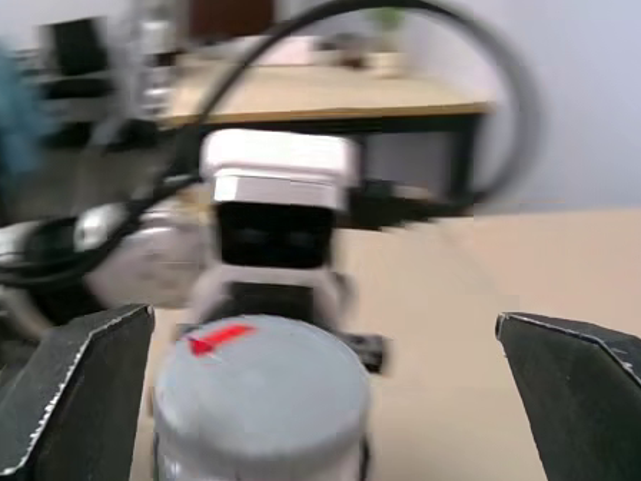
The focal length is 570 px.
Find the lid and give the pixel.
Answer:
(258, 382)

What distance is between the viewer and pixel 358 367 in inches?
5.58

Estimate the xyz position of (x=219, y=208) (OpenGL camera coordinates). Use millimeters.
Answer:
(-33, 10, -180)

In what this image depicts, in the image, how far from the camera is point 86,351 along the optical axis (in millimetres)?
70

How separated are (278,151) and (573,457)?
12.9cm

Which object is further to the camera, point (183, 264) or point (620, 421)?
point (183, 264)

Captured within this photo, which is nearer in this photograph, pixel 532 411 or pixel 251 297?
pixel 532 411

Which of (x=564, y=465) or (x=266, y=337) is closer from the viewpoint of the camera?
(x=564, y=465)

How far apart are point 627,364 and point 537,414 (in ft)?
0.07

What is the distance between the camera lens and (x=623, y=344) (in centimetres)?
7.7

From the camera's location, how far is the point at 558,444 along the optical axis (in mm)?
84

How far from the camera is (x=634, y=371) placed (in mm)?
71

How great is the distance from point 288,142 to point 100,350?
0.408 feet

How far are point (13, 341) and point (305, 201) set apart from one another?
209mm

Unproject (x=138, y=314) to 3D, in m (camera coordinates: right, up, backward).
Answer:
(-0.031, -0.012, -0.093)

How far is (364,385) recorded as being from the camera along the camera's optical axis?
0.443 feet

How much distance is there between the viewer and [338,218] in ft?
0.59

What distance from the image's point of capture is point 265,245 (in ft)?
0.63
